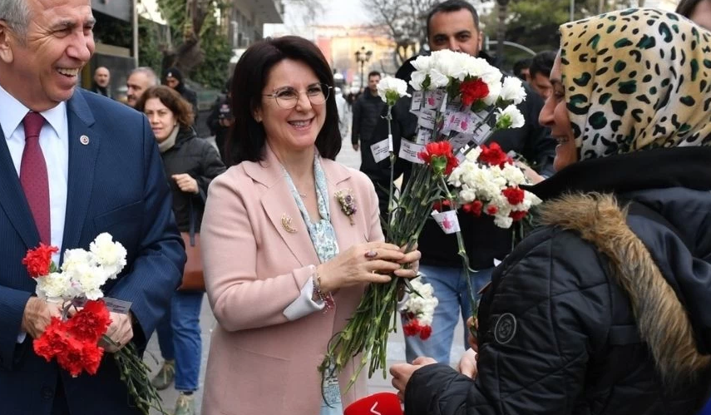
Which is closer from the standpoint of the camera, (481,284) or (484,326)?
(484,326)

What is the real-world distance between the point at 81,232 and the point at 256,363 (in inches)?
24.6

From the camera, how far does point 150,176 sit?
223 centimetres

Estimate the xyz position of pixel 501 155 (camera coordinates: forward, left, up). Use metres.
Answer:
(2.66, -0.50, 0.18)

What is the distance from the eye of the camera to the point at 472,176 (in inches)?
97.1

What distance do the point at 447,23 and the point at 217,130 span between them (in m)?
10.6

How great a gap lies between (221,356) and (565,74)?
132cm

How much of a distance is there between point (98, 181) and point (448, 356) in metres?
2.28

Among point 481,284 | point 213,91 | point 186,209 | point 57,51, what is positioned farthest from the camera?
point 213,91

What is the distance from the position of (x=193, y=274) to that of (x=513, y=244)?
1813 millimetres

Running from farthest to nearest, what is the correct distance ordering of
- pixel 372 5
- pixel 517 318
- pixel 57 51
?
pixel 372 5
pixel 57 51
pixel 517 318

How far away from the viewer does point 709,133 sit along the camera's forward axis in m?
1.59

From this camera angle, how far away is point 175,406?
14.9 ft

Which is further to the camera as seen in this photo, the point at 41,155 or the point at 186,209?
the point at 186,209

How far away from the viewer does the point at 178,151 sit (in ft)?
15.8

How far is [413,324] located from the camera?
253cm

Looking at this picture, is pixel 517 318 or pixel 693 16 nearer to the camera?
pixel 517 318

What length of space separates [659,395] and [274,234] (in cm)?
117

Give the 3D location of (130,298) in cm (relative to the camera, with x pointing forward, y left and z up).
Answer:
(206, 60, -24)

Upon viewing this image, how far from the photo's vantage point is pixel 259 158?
2.44 meters

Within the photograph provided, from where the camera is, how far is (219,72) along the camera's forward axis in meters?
32.7

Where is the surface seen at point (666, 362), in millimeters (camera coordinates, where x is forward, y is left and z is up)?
(1476, -588, -292)

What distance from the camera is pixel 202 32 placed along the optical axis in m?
28.5
